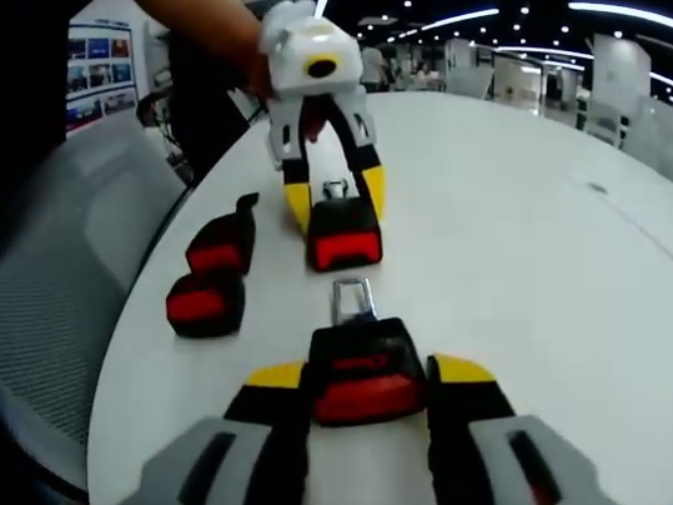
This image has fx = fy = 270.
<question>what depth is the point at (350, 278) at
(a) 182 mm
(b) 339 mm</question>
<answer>a</answer>
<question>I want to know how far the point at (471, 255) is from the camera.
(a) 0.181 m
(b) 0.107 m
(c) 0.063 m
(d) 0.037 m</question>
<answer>a</answer>
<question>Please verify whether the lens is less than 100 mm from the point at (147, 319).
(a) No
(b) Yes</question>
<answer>a</answer>
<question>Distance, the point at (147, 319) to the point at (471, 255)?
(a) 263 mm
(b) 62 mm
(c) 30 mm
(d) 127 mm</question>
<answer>a</answer>
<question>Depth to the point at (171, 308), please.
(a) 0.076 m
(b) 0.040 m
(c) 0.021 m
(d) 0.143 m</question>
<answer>d</answer>
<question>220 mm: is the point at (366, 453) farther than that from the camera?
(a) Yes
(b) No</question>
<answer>b</answer>
